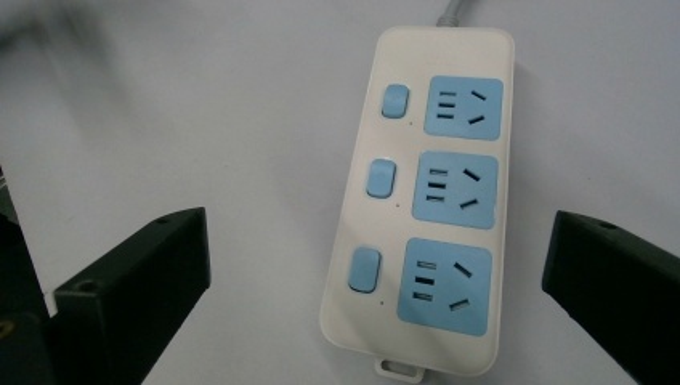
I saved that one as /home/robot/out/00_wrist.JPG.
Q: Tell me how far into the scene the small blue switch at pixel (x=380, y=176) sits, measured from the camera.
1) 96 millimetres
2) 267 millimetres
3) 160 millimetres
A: 3)
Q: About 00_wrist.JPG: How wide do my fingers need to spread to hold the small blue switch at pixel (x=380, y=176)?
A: 12 millimetres.
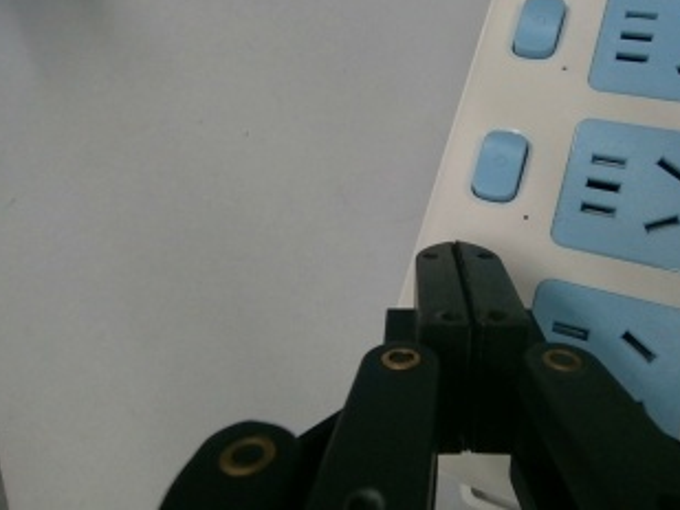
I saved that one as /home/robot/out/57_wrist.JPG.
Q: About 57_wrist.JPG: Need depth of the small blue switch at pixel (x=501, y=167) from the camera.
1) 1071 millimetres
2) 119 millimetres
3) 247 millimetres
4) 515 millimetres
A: 2)
